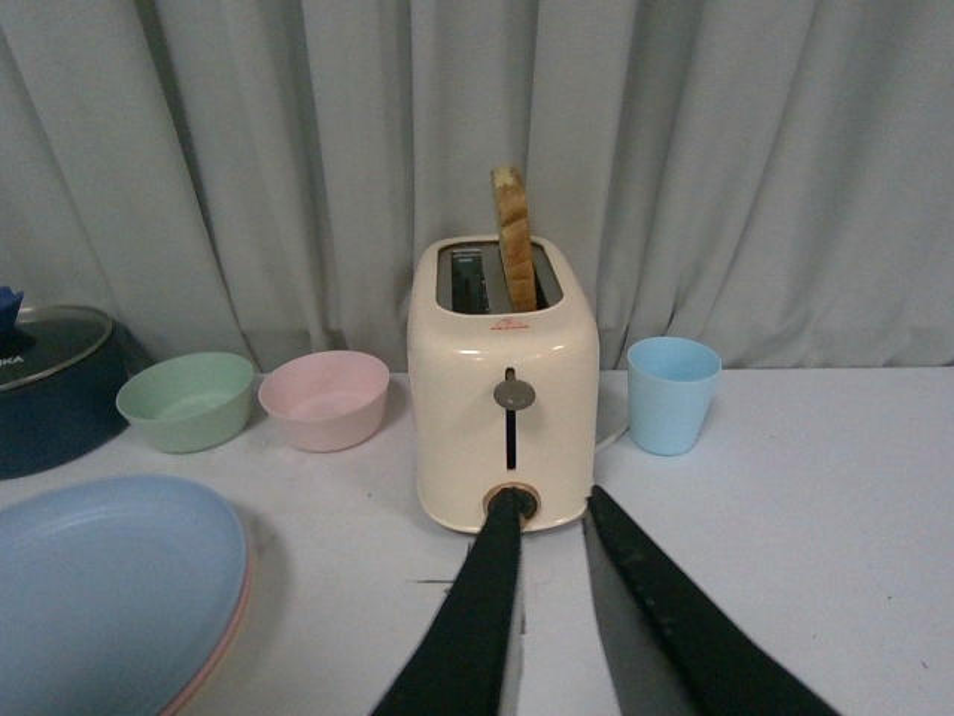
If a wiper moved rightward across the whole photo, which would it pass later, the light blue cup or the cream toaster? The light blue cup
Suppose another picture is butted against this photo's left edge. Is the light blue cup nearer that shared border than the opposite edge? No
